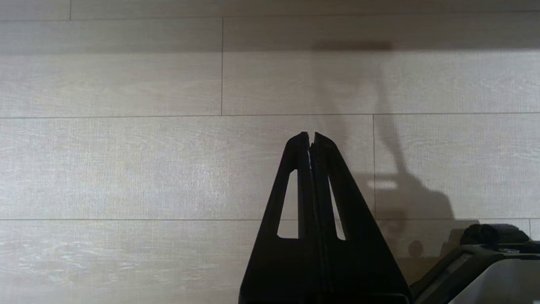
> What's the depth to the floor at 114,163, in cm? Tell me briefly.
62.0 cm or so.
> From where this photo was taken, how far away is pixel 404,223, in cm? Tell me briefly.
Depth: 57.5 cm.
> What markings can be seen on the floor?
The floor has a faint wood-like grain with thin dark lines between its planks.
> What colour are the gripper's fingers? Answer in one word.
Black
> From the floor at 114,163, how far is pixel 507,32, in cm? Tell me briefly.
Just about 79.0 cm.
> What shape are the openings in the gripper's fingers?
The openings are long and narrow, tapering towards the fingertips.
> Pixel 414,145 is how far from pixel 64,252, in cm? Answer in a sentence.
It's about 69.4 cm.
